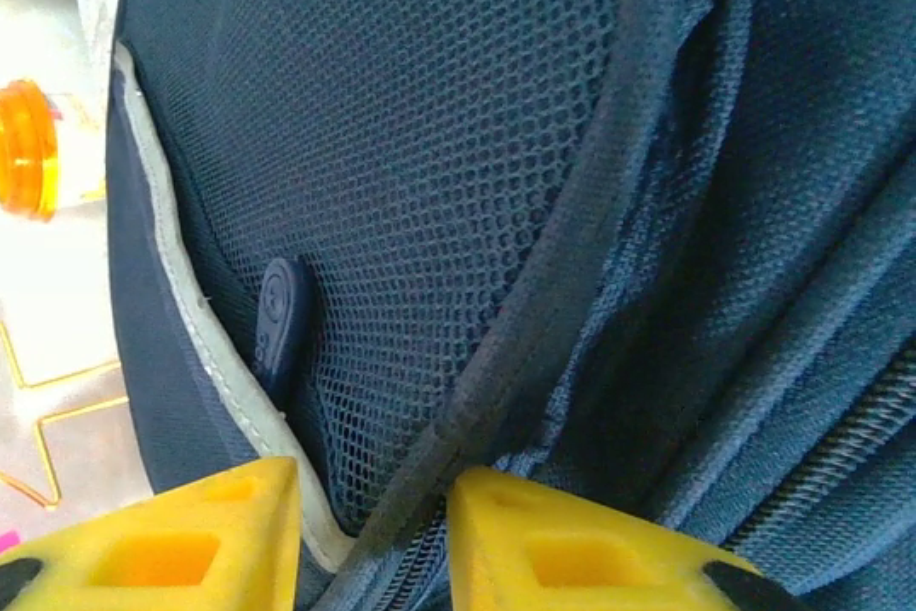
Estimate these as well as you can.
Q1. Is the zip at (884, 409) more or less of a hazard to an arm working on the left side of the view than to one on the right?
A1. less

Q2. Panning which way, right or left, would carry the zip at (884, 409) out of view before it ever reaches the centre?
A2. left

